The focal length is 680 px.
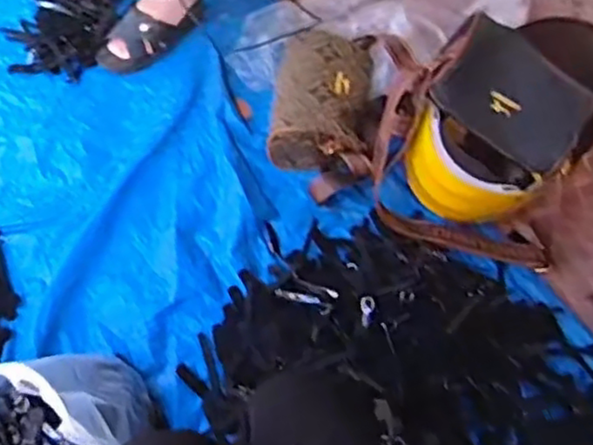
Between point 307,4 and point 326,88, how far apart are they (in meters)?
0.326

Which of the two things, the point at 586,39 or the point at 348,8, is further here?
the point at 348,8

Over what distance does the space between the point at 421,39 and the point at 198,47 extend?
0.415 metres

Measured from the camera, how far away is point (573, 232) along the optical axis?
113.6 cm

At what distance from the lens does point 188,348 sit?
3.271 ft

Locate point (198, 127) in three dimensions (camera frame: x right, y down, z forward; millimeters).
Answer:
(-171, -166, 1185)

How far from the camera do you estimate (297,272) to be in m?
1.048

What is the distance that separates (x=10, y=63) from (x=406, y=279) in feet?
2.768

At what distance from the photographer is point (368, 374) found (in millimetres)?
974

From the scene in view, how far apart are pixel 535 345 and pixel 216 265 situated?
19.29 inches

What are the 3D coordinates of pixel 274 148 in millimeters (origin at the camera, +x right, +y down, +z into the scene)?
(-35, -119, 1097)

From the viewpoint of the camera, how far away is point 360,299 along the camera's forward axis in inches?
38.80

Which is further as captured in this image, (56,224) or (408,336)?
(56,224)

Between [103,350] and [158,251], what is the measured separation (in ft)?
0.572

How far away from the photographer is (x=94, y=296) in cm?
103.5

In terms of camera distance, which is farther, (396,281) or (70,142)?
(70,142)

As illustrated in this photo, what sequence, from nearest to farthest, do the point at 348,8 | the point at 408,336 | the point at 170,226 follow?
the point at 408,336 → the point at 170,226 → the point at 348,8

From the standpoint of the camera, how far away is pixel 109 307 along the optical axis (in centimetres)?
102.5

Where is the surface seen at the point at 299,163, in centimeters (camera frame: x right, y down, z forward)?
(0.5, -9.8, 113.1)

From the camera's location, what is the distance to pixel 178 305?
1020 millimetres

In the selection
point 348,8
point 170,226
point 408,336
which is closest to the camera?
point 408,336

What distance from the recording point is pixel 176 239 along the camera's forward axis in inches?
41.95

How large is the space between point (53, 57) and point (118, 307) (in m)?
0.539
